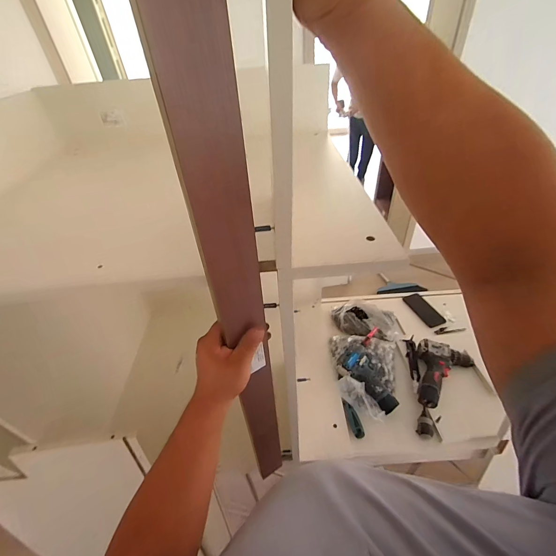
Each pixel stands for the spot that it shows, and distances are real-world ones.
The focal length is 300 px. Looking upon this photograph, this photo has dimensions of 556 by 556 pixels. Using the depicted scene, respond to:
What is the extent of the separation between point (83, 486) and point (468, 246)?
4.512ft

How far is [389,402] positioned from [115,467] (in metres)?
1.03

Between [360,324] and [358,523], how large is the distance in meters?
0.80

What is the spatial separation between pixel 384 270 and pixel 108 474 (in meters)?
2.04

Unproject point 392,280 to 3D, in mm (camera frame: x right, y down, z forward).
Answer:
(873, 16, 2262)

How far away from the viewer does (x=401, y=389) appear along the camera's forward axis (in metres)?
0.90

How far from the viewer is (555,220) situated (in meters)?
0.21

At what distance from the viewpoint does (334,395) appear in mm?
879

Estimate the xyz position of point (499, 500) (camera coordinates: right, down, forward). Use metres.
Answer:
(0.181, 0.182, 0.243)

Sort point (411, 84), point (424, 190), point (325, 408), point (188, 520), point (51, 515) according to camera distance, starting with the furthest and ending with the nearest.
1. point (51, 515)
2. point (325, 408)
3. point (188, 520)
4. point (424, 190)
5. point (411, 84)

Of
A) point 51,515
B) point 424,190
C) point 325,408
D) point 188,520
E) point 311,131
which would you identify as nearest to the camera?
point 424,190

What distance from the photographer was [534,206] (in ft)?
0.69

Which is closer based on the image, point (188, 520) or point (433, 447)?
point (188, 520)

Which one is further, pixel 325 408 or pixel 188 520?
pixel 325 408

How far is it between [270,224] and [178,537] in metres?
0.40

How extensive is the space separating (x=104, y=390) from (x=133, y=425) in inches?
6.29

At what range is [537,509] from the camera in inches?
8.40

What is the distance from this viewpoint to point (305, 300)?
1146mm

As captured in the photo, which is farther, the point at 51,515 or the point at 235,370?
the point at 51,515

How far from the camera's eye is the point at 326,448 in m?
0.81

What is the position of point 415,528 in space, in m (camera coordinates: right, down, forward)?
(0.114, 0.208, 0.247)

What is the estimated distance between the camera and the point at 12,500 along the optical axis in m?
0.88

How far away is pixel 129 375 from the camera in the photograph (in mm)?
1001
